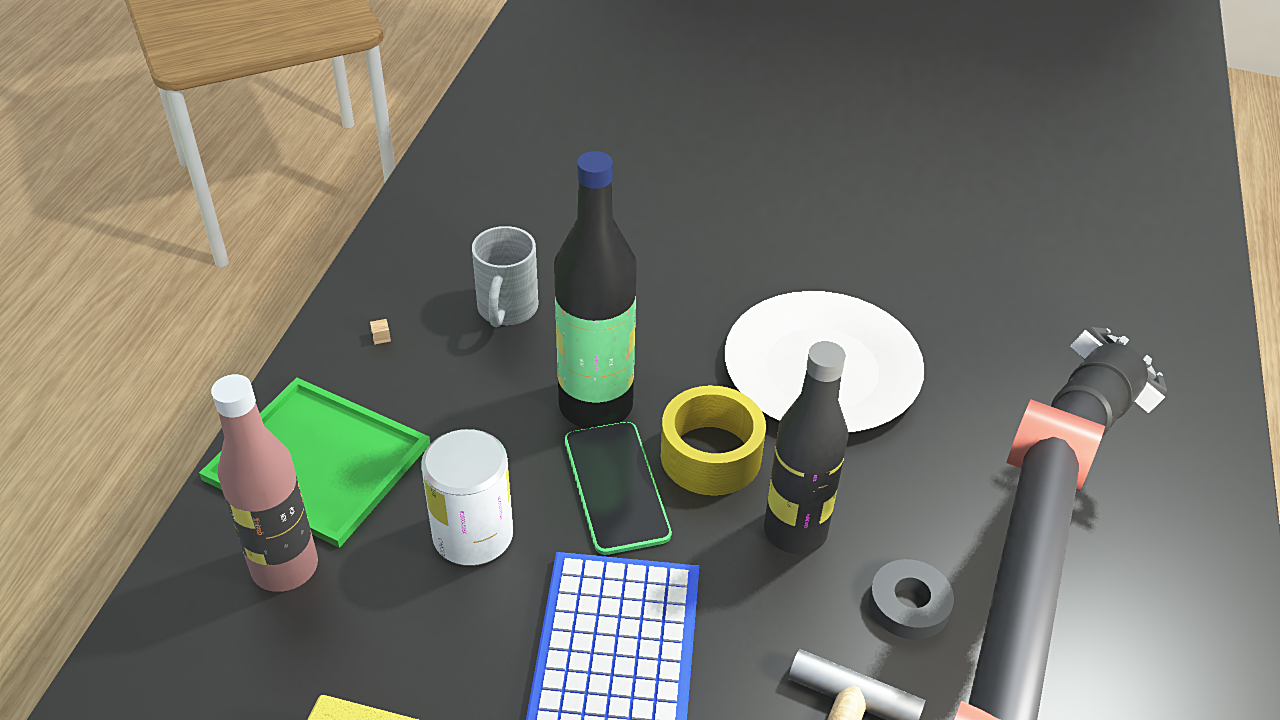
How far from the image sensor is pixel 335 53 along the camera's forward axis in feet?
8.014

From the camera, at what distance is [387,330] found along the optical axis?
1.340 metres

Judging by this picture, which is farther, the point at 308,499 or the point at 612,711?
the point at 308,499

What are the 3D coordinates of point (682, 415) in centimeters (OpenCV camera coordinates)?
(4.2, 5.4, 124.5)

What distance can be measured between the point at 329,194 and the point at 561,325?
1797 millimetres

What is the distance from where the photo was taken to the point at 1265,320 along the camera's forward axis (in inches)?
103.11

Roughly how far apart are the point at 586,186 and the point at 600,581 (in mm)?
346

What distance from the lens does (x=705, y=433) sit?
4.169ft

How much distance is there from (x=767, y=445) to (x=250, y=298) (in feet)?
5.375

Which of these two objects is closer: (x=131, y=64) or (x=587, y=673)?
(x=587, y=673)

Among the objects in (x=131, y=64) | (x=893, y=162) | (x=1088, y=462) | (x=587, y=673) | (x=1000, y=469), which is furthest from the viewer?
(x=131, y=64)

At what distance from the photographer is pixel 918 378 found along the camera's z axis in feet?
4.288

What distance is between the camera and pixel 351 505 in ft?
3.916

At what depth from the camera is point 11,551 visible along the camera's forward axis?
7.042ft

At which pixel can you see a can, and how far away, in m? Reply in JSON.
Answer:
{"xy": [468, 496], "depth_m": 1.077}

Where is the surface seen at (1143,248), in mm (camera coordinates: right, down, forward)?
(590, -131, 1488)

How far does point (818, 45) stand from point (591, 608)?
3.255ft

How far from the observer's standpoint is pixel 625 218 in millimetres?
1506
